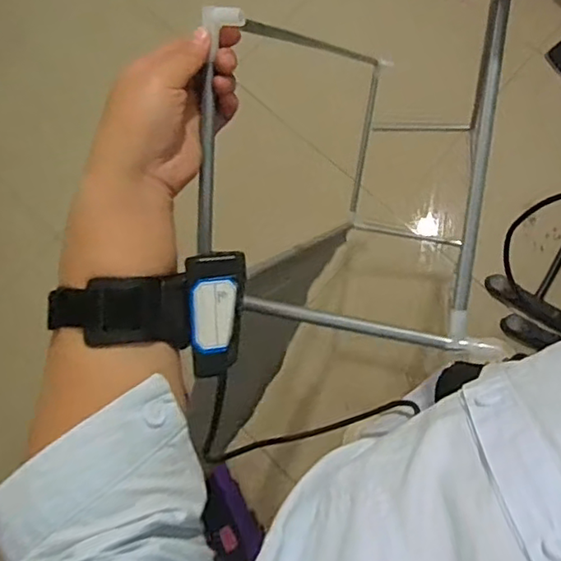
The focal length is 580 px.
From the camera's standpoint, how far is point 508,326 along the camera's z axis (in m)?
1.270

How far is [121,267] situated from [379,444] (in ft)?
0.559

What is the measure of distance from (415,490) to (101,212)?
219mm

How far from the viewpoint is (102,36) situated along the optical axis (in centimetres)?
176.8

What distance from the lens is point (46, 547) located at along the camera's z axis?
0.318m

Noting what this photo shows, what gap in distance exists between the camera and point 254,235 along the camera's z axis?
1.448 metres

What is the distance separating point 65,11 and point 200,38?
1.604 m

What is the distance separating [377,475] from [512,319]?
1090mm

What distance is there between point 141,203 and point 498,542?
0.249 metres

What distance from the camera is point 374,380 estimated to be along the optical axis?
1.281 m

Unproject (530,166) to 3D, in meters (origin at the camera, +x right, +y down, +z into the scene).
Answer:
(0.545, -0.247, 1.189)

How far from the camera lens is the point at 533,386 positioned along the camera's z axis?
10.77 inches

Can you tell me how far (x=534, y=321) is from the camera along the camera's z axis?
1.235 meters

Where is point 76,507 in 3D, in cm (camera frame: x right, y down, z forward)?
(-9.3, 10.2, 31.9)

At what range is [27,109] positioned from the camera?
1674 mm

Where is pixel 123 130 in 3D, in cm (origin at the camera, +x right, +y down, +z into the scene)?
(-8.8, -8.8, 34.2)

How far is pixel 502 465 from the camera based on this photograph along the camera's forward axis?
24.2 cm
